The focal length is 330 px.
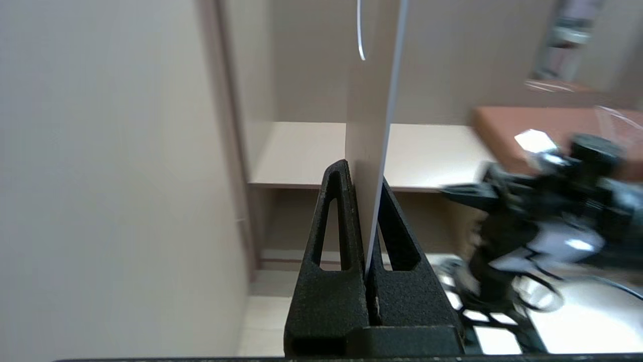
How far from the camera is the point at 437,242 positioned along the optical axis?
132.6cm

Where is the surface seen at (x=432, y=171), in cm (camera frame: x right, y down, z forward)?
(38.0, -3.6, 116.0)

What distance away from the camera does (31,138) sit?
0.930 feet

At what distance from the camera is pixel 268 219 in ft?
4.241

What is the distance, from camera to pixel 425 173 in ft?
3.780

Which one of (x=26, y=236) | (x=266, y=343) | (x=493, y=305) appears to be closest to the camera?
(x=26, y=236)

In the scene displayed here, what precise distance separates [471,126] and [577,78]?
42.9 cm

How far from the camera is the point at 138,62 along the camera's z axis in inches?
18.32

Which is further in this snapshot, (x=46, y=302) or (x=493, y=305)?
(x=493, y=305)

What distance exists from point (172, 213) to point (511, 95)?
1360 mm

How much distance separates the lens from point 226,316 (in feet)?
2.753

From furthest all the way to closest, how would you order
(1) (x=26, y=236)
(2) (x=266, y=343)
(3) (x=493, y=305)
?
(2) (x=266, y=343) > (3) (x=493, y=305) > (1) (x=26, y=236)

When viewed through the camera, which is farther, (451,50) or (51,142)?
(451,50)

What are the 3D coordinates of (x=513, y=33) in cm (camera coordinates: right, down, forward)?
(70.0, -54.5, 121.6)

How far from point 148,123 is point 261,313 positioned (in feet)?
2.777

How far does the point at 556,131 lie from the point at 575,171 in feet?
3.262

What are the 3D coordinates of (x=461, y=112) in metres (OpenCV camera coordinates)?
(0.578, -0.291, 1.385)

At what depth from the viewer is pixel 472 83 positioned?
4.310ft

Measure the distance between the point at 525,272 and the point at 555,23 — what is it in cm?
114.1

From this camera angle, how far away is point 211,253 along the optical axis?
0.746 metres

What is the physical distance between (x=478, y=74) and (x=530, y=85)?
23.2cm

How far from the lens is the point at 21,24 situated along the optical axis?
280 mm
